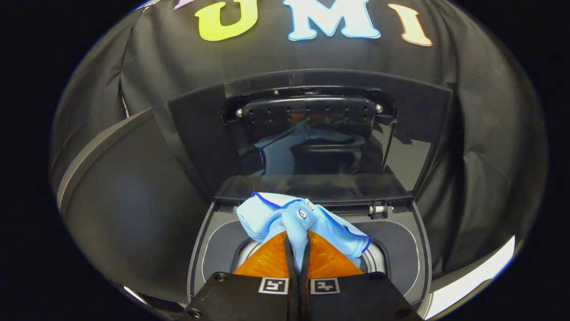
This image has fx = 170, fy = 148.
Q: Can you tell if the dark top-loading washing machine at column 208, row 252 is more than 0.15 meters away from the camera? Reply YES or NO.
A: YES
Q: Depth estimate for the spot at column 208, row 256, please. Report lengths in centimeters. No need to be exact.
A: 24 centimeters
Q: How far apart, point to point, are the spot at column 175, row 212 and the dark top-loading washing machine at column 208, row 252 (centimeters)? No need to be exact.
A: 10 centimeters
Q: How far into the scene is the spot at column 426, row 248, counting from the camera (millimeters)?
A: 158 millimeters
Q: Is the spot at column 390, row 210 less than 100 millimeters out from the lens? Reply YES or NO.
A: NO
